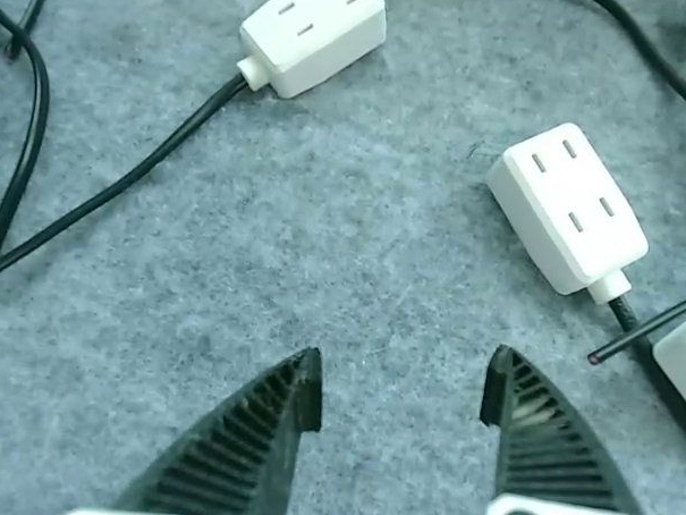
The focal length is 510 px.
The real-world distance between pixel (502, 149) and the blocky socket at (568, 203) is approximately 1.5 in.
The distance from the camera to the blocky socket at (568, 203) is 6.2 in.
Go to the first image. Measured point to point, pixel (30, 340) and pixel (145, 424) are 1.8 in apart.
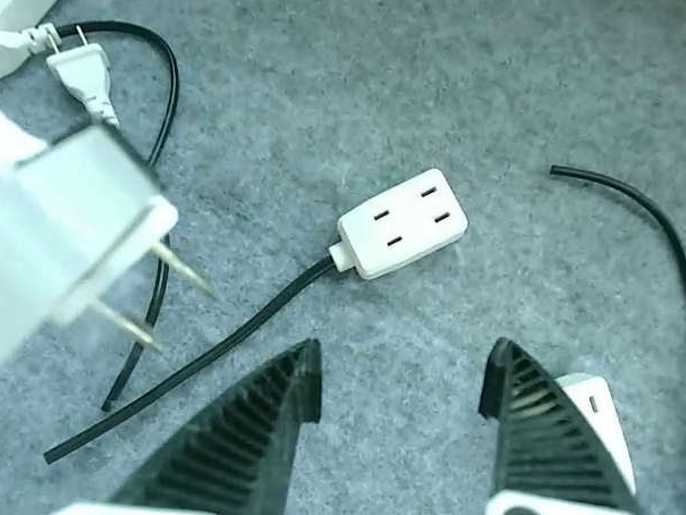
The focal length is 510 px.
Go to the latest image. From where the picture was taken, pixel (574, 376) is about 8.2 in away.
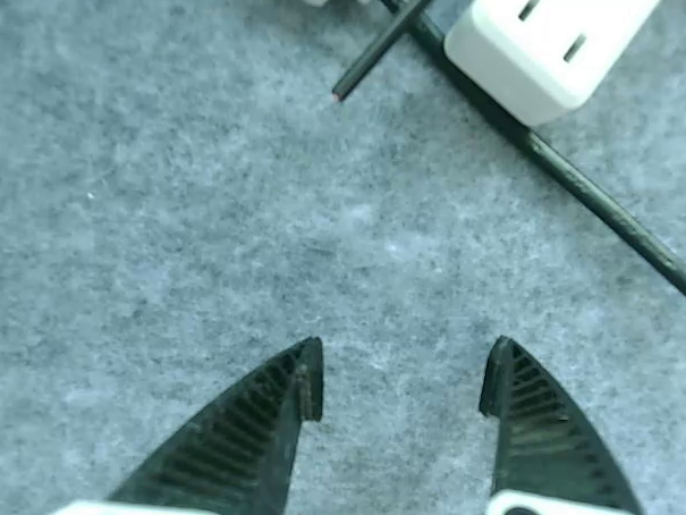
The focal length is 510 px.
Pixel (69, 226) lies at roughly 5.9 in from the camera.
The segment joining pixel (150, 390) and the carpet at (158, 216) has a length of 2.0 in.
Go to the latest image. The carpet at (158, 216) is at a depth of 5.9 in.
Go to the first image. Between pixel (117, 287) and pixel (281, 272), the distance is 2.1 in.
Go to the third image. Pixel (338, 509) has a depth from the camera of 6.0 in.
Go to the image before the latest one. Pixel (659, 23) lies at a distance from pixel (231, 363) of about 10.7 in.
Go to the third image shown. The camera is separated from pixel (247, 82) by 5.8 in.
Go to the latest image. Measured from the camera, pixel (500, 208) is 5.8 in away.
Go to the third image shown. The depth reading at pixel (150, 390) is 6.0 in.
